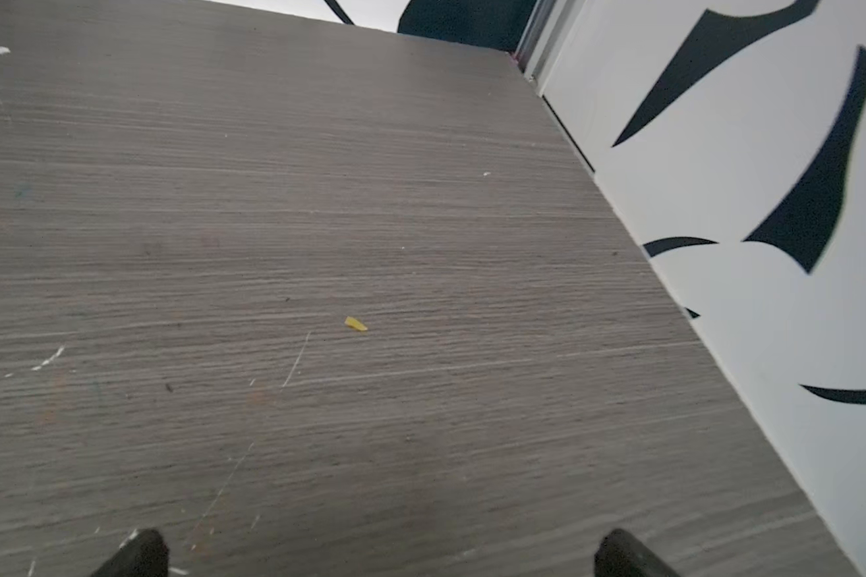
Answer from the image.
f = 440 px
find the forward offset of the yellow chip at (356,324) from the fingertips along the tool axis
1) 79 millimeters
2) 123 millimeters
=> 2
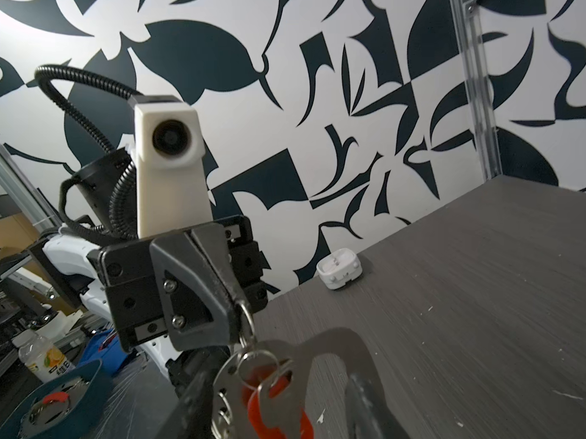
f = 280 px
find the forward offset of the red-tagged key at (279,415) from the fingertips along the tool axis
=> 7 millimeters
